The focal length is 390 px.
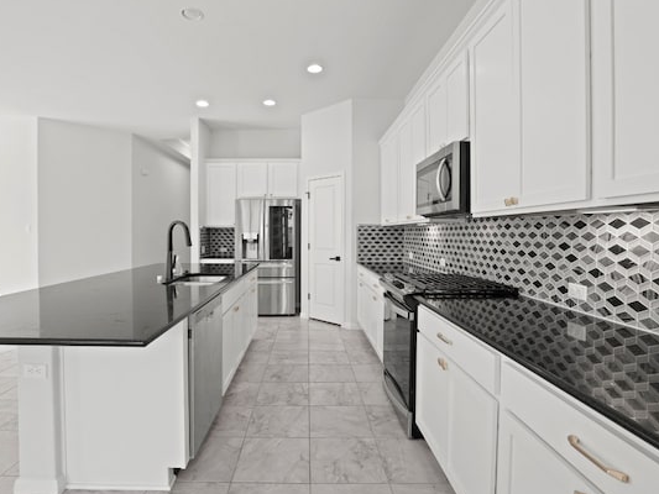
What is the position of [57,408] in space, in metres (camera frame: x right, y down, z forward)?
(-1.26, 0.75, 1.72)

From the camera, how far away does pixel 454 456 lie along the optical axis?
1.74 m

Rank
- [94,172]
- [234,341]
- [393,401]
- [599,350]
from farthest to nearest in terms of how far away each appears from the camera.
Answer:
[94,172] > [234,341] > [393,401] > [599,350]

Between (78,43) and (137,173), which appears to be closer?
(78,43)

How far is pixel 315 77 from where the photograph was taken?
4475mm

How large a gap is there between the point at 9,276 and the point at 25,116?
245 centimetres

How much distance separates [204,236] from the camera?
625 cm

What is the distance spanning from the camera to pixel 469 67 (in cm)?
231

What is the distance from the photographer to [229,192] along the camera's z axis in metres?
6.28

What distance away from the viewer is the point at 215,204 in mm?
6295

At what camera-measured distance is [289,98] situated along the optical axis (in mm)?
5111

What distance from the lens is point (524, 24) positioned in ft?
5.63

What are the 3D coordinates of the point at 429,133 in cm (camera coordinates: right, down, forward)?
(77, -87, 305)

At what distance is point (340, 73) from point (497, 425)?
3.97m

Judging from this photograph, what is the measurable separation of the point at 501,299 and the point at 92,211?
6.47 m

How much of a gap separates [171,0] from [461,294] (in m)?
3.00

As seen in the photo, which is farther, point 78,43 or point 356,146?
point 356,146

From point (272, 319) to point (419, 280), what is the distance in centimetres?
331

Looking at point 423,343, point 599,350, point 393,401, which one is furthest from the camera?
point 393,401

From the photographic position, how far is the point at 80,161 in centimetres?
617

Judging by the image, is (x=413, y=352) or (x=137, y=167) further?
(x=137, y=167)

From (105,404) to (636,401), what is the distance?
6.52 feet

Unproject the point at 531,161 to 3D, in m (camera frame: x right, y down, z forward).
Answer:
(0.85, -0.37, 1.71)
